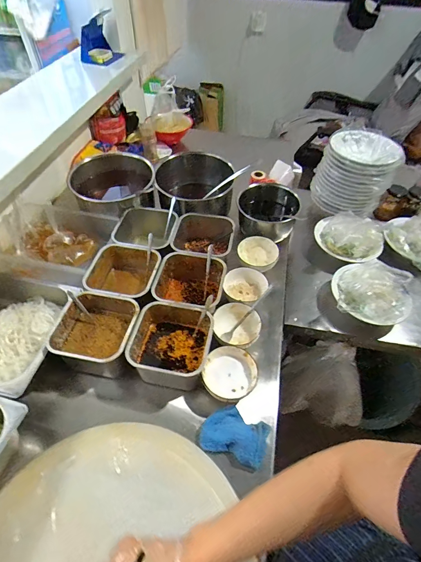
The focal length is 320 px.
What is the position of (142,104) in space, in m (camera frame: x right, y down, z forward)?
(-0.359, -0.931, 1.664)

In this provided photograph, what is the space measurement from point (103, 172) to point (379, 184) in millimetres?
850

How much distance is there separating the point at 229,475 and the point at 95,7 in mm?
1789

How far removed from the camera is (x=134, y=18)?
1.46m

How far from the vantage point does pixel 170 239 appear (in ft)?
2.77

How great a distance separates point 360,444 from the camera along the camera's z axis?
0.36 meters

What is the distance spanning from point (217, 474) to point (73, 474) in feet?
0.85

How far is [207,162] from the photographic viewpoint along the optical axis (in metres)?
0.98

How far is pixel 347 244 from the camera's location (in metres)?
0.86

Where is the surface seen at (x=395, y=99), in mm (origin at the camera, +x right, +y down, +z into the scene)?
(1291, -1263, 2197)

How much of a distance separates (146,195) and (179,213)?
0.458 ft

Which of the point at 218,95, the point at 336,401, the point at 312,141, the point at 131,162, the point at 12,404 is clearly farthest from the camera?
the point at 218,95

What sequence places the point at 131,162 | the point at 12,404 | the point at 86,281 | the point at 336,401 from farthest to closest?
the point at 131,162, the point at 336,401, the point at 86,281, the point at 12,404

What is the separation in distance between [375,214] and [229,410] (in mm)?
869

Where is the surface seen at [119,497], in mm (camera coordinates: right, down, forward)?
(-158, 376, 546)

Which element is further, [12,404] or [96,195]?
[96,195]

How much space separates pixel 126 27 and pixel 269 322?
1482mm

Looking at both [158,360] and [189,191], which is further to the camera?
[189,191]

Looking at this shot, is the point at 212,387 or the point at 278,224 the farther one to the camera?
the point at 278,224

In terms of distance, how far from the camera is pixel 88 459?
22.98 inches

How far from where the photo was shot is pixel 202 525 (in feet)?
1.18

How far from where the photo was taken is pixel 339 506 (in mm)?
340

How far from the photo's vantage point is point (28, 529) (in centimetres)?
51.6
